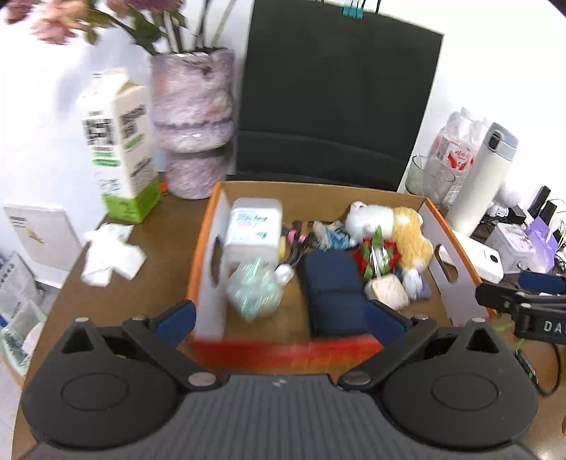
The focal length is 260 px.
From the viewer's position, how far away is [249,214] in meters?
0.314

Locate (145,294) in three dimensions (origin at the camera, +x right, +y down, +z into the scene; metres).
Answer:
(-0.163, 0.069, 0.283)

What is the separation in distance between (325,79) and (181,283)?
12.29 inches

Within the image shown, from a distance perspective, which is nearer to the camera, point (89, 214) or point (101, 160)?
point (101, 160)

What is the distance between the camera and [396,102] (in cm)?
29.5

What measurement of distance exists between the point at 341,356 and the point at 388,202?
0.820 feet

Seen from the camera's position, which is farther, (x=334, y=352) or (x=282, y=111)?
(x=282, y=111)

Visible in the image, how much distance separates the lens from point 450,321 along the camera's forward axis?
0.294 m

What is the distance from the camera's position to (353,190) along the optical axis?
1.193 ft

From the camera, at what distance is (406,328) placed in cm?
9.4

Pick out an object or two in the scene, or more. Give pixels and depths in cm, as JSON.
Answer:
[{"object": "white plastic tub", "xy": [253, 229], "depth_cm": 29.9}, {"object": "orange-rimmed open cardboard box", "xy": [203, 283], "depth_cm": 23.8}, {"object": "white-and-yellow plush toy", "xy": [389, 229], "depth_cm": 33.7}, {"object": "navy blue fabric pouch", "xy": [333, 294], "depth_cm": 27.6}]

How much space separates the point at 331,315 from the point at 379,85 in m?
0.287

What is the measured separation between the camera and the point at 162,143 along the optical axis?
33.9 centimetres

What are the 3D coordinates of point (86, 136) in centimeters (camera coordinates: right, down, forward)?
(-26.6, -13.8, 26.8)

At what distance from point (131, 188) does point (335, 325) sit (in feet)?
1.039

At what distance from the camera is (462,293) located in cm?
28.2

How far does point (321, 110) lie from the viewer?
12.48 inches

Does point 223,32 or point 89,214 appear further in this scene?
point 89,214
